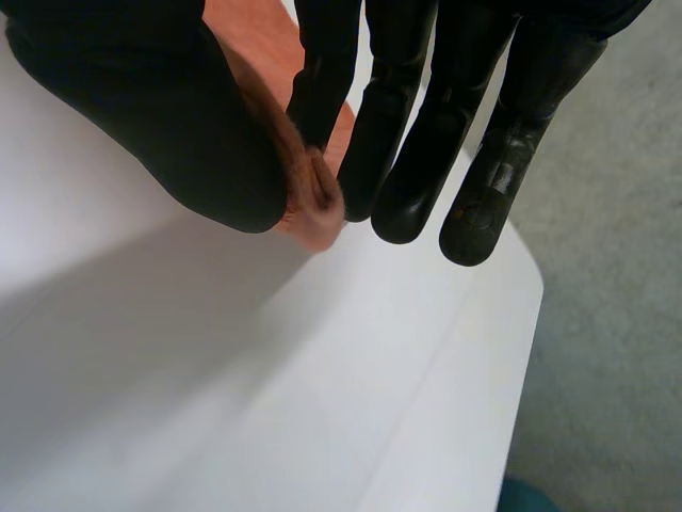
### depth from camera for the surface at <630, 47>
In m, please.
0.540 metres

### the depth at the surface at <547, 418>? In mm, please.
824 millimetres

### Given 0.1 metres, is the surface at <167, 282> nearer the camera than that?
No

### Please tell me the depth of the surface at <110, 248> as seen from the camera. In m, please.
0.219 metres

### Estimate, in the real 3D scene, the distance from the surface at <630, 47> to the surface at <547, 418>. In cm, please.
66.0 centimetres

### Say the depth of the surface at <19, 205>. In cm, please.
19.7 centimetres

